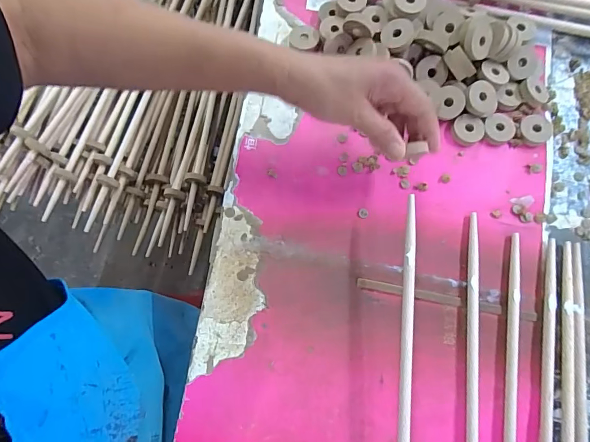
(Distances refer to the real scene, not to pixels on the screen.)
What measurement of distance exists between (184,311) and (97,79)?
0.930 ft

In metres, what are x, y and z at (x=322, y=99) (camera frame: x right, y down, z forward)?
(0.023, -0.103, 0.337)

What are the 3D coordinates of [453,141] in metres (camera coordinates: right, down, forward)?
(0.177, -0.088, 0.445)

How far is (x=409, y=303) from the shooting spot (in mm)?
355

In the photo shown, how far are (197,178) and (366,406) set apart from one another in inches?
16.61

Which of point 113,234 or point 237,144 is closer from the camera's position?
point 237,144

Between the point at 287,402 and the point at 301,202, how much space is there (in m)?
0.206

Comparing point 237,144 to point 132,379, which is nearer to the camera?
point 132,379

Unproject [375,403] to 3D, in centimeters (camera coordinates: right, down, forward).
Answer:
(7.8, 18.1, 36.8)

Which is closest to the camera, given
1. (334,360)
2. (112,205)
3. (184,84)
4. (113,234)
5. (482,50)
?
(184,84)

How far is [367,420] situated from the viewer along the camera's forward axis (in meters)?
0.363

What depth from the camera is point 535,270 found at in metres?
0.408

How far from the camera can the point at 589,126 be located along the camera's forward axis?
46.1 centimetres

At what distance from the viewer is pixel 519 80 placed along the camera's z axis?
45.7 cm

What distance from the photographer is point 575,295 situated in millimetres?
396

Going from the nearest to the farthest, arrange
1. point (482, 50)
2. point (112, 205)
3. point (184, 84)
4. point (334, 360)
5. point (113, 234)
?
point (184, 84) → point (334, 360) → point (482, 50) → point (112, 205) → point (113, 234)

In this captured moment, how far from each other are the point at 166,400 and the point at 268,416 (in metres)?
0.116

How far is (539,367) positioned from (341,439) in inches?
8.31

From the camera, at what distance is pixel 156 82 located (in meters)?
0.340

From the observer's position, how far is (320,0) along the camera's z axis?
1.598ft

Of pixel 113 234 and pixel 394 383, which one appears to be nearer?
pixel 394 383

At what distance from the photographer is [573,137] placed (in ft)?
1.499

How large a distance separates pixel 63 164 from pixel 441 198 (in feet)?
1.839
